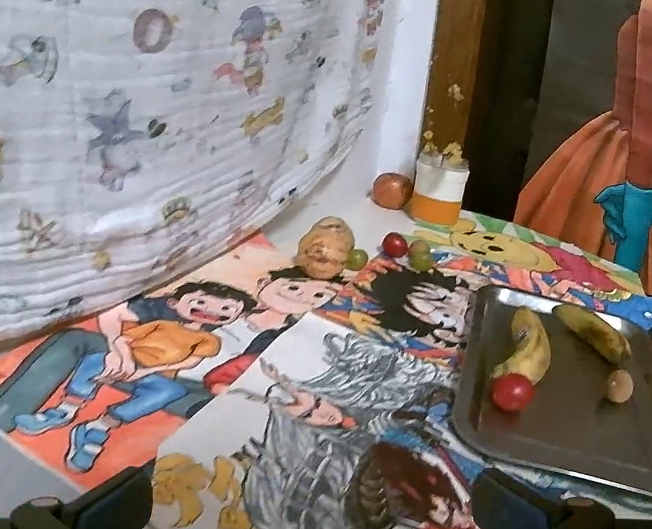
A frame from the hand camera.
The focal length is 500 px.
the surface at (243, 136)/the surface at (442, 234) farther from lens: the surface at (442, 234)
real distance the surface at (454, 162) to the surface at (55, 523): 683 millimetres
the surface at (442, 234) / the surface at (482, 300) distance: 261 millimetres
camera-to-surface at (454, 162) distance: 688 millimetres
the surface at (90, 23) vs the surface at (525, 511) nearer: the surface at (525, 511)
